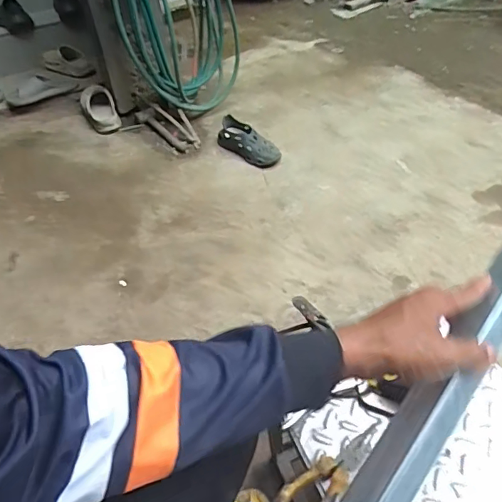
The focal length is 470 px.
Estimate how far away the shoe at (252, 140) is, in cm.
164.2
